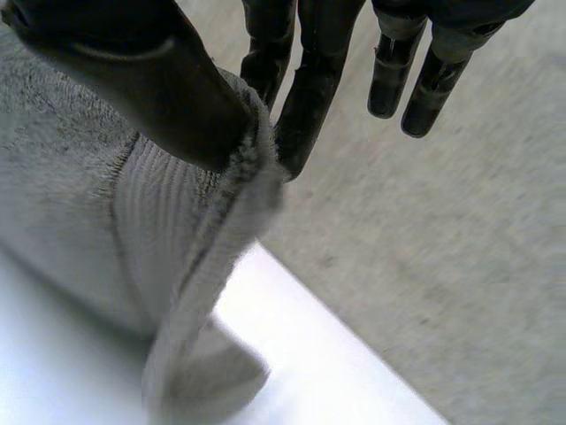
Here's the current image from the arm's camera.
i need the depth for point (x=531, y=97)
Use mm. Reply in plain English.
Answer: The distance between the lens and point (x=531, y=97) is 550 millimeters.
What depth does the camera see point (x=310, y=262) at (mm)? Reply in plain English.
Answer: The distance between the lens and point (x=310, y=262) is 707 millimeters.
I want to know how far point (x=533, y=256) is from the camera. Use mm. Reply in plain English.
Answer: From the look of it, point (x=533, y=256) is 544 millimeters from the camera.
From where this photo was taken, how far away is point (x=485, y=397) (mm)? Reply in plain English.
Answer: The photo places point (x=485, y=397) at a depth of 568 millimeters.
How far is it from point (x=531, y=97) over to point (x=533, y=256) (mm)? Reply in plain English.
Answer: Taking depth into account, point (x=531, y=97) and point (x=533, y=256) are 252 millimeters apart.
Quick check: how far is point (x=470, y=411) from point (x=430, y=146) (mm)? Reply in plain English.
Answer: In the real scene, point (x=470, y=411) and point (x=430, y=146) are separated by 453 millimeters, point to point.
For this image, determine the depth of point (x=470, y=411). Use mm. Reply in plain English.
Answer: From the viewpoint of this photo, point (x=470, y=411) is 576 millimeters away.
